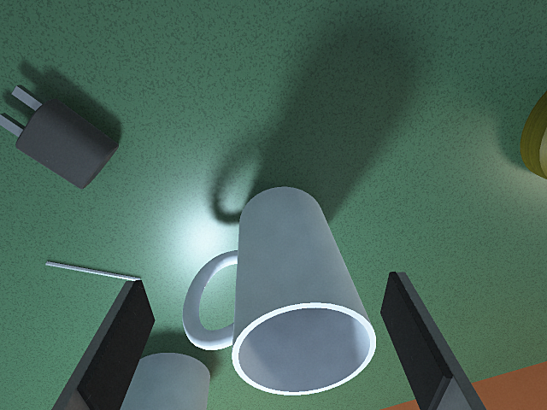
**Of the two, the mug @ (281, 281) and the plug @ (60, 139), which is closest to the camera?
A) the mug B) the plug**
A

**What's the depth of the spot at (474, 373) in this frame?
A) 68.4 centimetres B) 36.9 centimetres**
B

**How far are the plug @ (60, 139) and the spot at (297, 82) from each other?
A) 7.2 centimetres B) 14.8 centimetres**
B

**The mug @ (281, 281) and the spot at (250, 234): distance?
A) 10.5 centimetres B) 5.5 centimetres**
B

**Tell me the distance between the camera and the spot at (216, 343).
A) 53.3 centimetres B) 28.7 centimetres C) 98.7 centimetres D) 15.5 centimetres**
D

